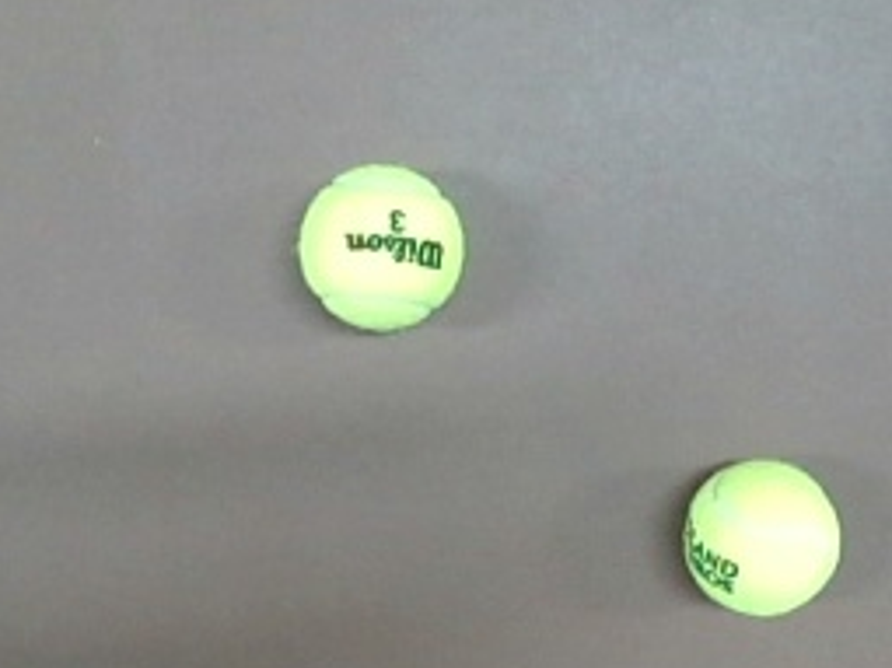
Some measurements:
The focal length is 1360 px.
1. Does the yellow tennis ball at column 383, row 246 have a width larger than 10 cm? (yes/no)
No
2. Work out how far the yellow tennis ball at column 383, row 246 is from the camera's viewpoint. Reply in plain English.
Estimated at 54.2 cm.
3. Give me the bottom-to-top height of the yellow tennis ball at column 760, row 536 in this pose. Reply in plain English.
It stands 6.3 cm high.
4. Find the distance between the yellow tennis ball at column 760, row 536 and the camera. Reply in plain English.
It's about 56.9 cm away.
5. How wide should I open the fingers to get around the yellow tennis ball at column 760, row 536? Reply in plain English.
Approximately 6.7 cm.
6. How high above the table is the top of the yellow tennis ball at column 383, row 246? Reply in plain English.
Its top is 6.5 cm up.
